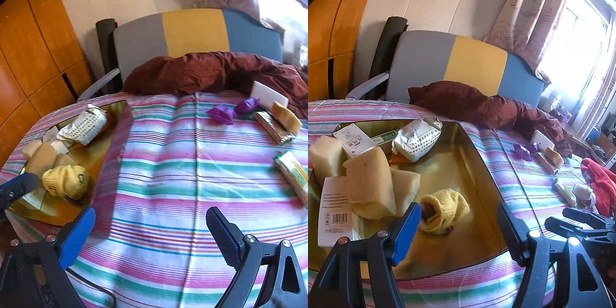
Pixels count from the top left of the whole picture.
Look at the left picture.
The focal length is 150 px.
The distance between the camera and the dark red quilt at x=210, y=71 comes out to 12 in.
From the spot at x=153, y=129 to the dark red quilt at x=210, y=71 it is 9 in.
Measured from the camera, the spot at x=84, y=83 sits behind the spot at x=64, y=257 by 44 in.
